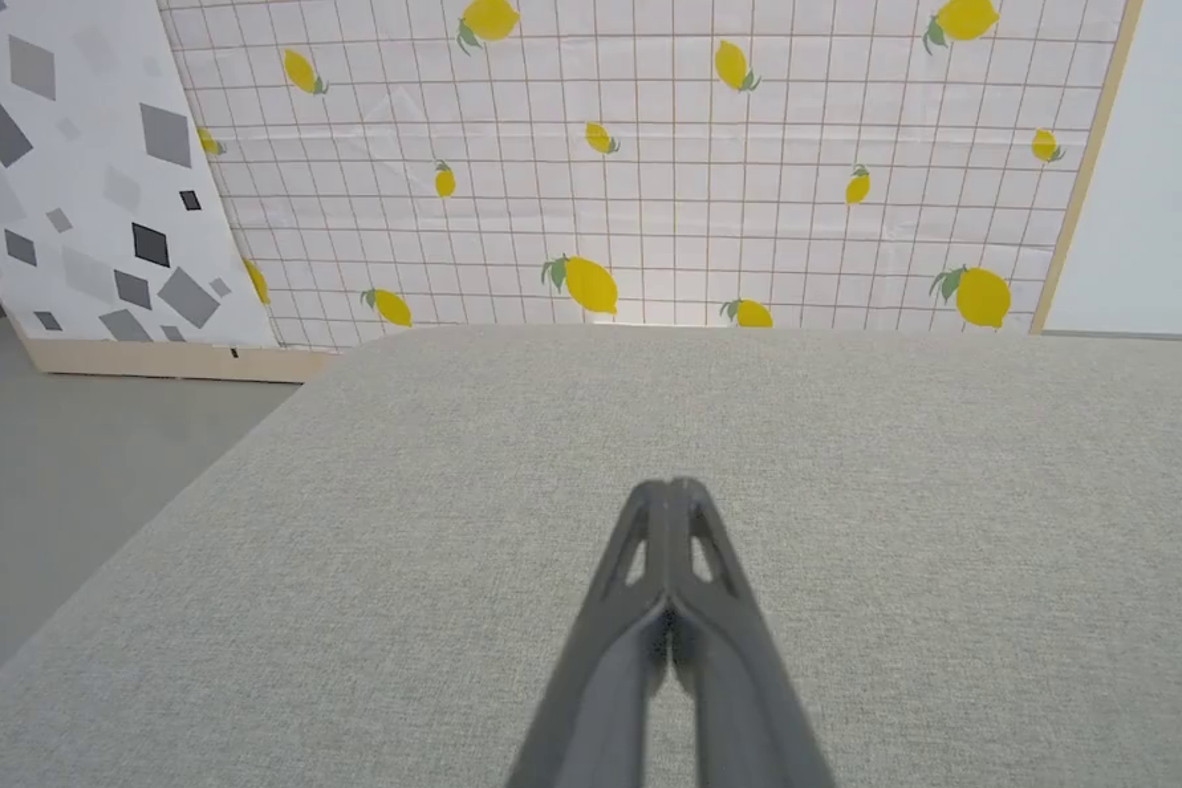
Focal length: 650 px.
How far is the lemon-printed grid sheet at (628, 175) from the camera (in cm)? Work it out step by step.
Physical size ≈ 125.3 cm
Endpoints: (216, 175), (1076, 175)
Size in the image = 1076 - 216 = 860 px
Depth = focal length · physical size / size in the image = 650 · 125.3 / 860 = 94.7 cm
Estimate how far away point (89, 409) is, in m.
1.201
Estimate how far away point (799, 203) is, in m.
0.924
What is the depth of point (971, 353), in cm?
45.8
